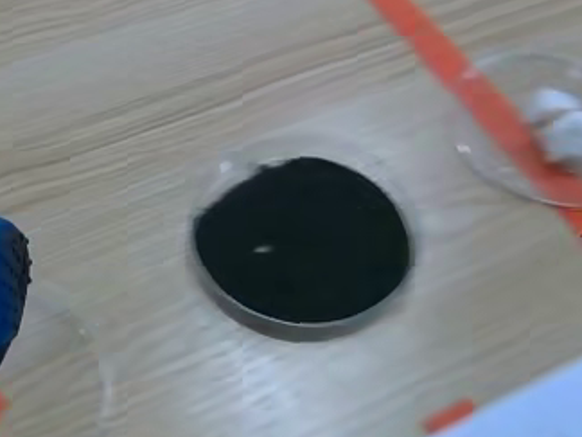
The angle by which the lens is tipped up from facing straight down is 37 degrees.
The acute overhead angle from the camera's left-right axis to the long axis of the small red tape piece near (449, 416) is 28 degrees.
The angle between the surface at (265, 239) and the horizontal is 2 degrees.
